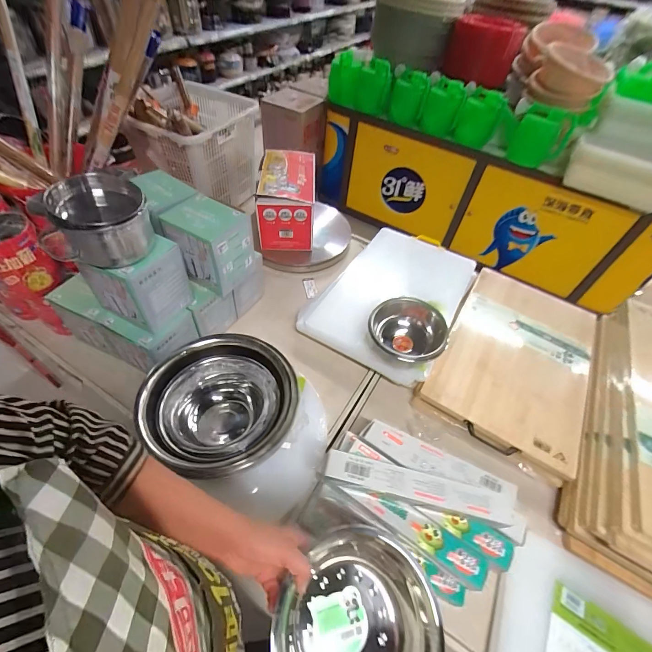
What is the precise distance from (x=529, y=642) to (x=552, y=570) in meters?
0.129

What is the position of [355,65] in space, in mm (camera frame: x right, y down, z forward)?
(186, -1664, 2128)

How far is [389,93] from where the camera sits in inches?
81.47

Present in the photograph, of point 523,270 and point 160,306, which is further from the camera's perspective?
point 523,270

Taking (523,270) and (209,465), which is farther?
(523,270)

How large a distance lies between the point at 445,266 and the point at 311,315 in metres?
0.490

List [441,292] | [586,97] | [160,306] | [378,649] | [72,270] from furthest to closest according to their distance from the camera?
[586,97] → [441,292] → [72,270] → [160,306] → [378,649]

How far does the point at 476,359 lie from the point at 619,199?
55.49 inches

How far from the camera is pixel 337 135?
2214 millimetres

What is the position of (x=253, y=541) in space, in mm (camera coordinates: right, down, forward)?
(-81, 242, 374)

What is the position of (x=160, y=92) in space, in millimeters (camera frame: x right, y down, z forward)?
(-574, -812, 1161)

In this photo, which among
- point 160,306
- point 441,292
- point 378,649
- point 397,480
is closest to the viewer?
point 378,649

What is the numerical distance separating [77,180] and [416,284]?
3.016 feet

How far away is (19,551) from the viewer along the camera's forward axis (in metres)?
0.188

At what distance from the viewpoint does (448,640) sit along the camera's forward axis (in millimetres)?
578

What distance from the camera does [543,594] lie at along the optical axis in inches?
23.65

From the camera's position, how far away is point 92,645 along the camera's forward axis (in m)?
0.188

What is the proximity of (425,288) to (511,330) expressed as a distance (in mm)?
291

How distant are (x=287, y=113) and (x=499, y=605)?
2415mm

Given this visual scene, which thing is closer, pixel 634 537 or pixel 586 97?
pixel 634 537

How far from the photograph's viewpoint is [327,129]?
2.197 meters

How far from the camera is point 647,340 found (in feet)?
2.811

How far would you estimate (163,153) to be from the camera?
1024mm
